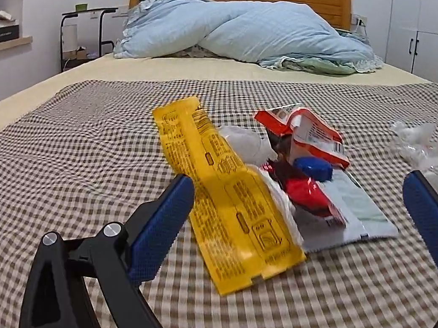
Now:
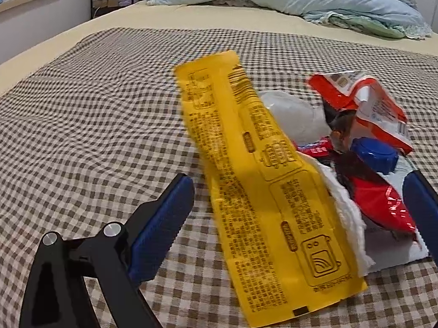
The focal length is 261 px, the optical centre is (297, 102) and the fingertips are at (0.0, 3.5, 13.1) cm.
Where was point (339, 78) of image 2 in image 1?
[279, 111]
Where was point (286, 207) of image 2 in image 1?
[238, 201]
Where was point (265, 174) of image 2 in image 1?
[221, 178]
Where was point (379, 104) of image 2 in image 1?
[315, 129]
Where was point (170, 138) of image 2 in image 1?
[150, 169]
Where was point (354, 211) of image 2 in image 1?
[286, 201]
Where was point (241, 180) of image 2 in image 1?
[205, 185]
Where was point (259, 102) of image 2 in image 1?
[216, 132]
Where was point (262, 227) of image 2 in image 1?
[223, 218]
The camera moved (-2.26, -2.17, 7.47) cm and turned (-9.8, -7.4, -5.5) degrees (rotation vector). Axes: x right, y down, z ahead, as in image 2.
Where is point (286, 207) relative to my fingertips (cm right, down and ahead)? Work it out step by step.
Match in image 1: (238, 201)
Lens distortion: small
Corrected for the turn = (238, 201) rotated by (9.8, 7.4, 5.5) degrees = (268, 147)
Shift in y = 147 - 207 = -60 px
Pixels from centre = 147 - 102 = 45 px
Depth = (focal length * move down - pixels from centre * move ahead) / shift = (261 * (-2.17) - 45 * 7.47) / (-60) = (-566.37 - 336.15) / (-60) = -902.52 / (-60) = 15.0 cm
Right of the camera ~ -0.7 cm
Down from the camera ~ 6.3 cm
From the fingertips = (right, down, depth) - fingertips = (-0.7, 6.3, 15.0) - (0.0, 3.5, 13.1) = (-0.7, 2.8, 1.9) cm
Between the fingers? no
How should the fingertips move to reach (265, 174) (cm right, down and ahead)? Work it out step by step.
Match in image 1: (221, 178)
Lens distortion: too large to triangulate
Estimated depth ~ 16.1 cm
Right of the camera = (x - centre x) * depth / focal length = (265 - 297) * 16.1 / 261 = -2.0 cm
Down from the camera = (y - centre y) * depth / focal length = (174 - 102) * 16.1 / 261 = 4.4 cm
From the fingertips = (right, down, depth) - fingertips = (-2.0, 4.4, 16.1) - (0.0, 3.5, 13.1) = (-2.0, 0.9, 3.0) cm
Between the fingers? no
